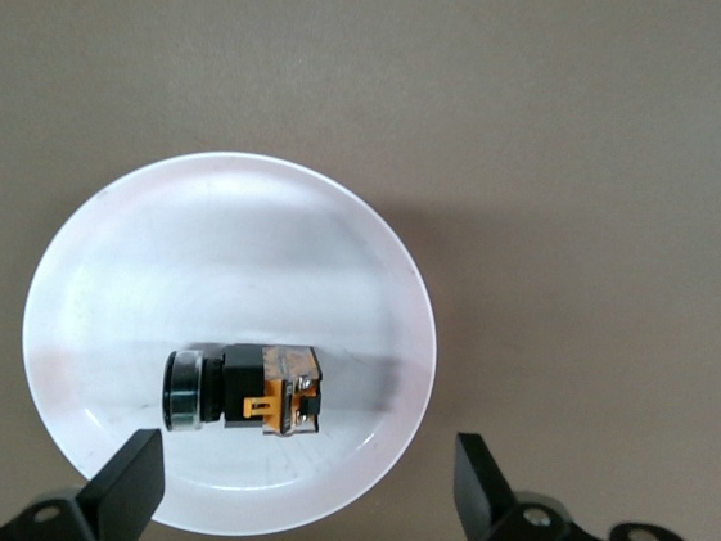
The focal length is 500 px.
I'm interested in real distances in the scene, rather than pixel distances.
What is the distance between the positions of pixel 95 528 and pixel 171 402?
0.098 meters

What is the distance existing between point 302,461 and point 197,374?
0.080m

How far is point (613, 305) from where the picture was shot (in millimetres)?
255

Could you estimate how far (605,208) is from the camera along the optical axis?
244 mm

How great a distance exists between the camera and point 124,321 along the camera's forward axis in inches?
9.11

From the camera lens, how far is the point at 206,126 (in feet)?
0.724

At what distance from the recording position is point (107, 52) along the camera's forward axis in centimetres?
21.0

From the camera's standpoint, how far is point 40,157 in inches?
8.54

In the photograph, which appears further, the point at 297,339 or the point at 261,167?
the point at 297,339

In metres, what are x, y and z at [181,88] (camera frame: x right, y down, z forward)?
(-0.079, -0.081, 0.216)

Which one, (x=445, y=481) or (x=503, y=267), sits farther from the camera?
(x=445, y=481)

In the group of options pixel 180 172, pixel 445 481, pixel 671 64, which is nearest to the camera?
pixel 180 172

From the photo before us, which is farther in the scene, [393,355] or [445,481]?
[445,481]

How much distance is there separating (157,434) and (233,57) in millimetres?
159

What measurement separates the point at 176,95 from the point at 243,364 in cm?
12.3

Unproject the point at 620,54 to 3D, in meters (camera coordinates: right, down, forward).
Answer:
(0.119, -0.099, 0.229)

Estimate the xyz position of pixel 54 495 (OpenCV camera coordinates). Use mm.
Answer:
(-159, 117, 253)

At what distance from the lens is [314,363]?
22.9 cm

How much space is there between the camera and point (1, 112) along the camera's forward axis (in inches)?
8.33

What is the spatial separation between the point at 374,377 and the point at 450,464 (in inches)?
2.69

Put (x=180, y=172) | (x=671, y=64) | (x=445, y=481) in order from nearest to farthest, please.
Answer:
(x=180, y=172) < (x=671, y=64) < (x=445, y=481)

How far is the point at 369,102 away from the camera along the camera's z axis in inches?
8.83

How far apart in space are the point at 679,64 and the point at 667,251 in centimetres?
8.8
